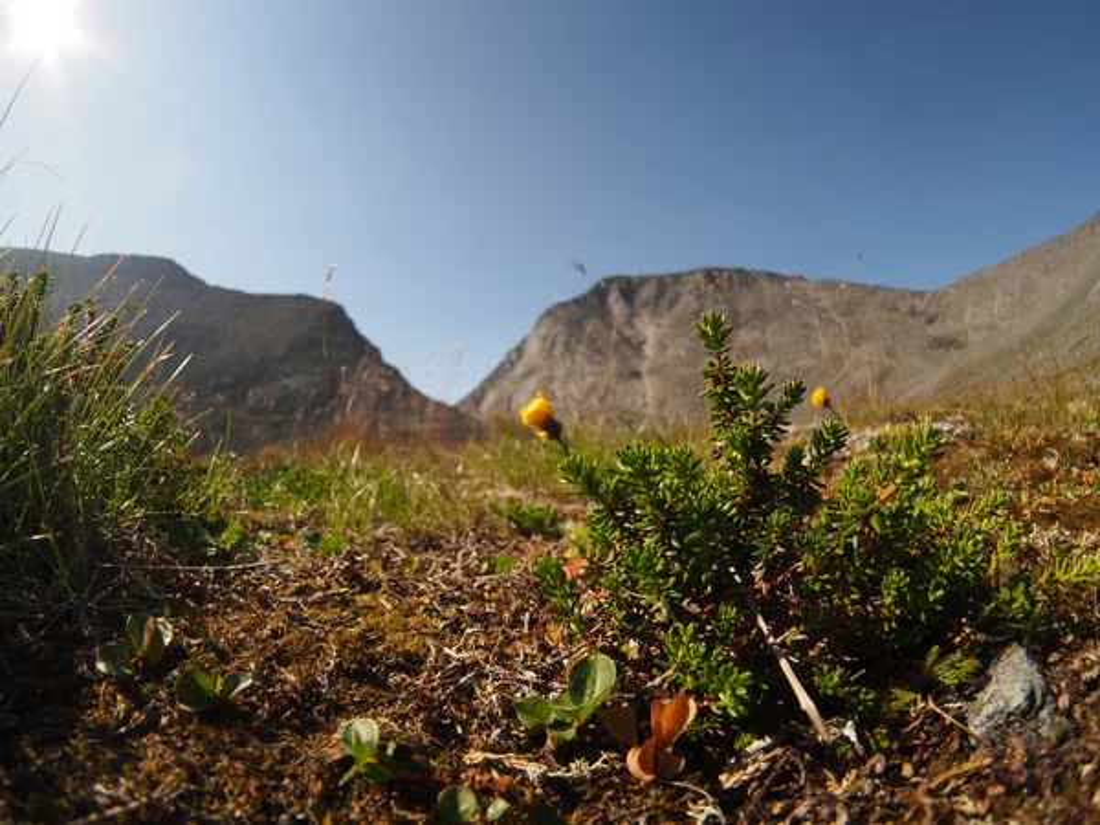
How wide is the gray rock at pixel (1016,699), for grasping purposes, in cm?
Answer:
2.6 centimeters.
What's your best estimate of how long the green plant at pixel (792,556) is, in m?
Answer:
0.178 meters.
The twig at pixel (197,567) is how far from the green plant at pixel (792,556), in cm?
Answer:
22.5 centimeters.
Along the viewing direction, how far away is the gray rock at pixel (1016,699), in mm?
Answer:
187 millimeters.
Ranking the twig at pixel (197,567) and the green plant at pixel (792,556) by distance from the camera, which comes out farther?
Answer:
The twig.
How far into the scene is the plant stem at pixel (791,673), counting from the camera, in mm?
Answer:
197 millimeters.
